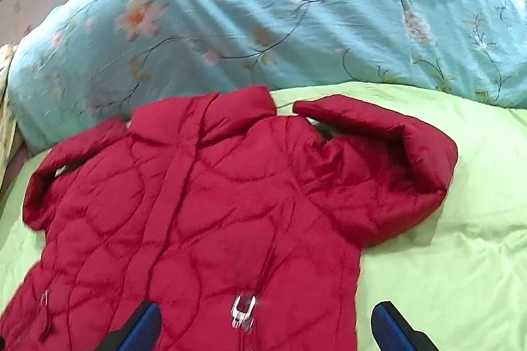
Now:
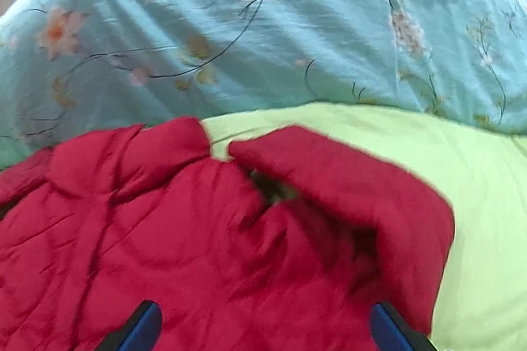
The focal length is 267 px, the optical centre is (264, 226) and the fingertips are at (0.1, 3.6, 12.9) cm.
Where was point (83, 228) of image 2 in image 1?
[172, 163]
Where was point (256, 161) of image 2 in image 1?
[317, 111]
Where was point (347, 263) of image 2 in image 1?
[387, 170]
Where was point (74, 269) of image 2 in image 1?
[166, 192]
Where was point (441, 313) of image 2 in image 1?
[454, 209]
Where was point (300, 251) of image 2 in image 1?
[354, 164]
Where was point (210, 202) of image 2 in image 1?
[286, 137]
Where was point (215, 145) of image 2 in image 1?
[278, 109]
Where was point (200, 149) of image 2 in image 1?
[270, 109]
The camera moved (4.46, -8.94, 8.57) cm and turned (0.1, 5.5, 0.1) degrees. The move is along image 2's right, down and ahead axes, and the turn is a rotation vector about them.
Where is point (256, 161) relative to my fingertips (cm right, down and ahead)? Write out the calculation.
In image 1: (317, 111)
Lens distortion: too large to triangulate
Depth by eye ≈ 23.4 cm
Right of the camera = (x - centre x) × depth / focal length = (256 - 264) × 23.4 / 267 = -0.7 cm
Down from the camera = (y - centre y) × depth / focal length = (161 - 226) × 23.4 / 267 = -5.7 cm
From the fingertips = (right, down, depth) - fingertips = (-0.7, -5.7, 23.4) - (0.1, 3.6, 12.9) = (-0.8, -9.3, 10.5) cm
Would the fingertips close on that exact spot? no
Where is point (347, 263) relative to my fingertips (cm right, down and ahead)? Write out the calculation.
In image 1: (387, 170)
Lens distortion: too large to triangulate
Depth by eye ≈ 19.5 cm
Right of the camera ≈ 6.3 cm
Down from the camera ≈ 2.8 cm
From the fingertips = (right, down, depth) - fingertips = (6.3, 2.8, 19.5) - (0.1, 3.6, 12.9) = (6.2, -0.8, 6.6) cm
Would the fingertips close on that exact spot? no
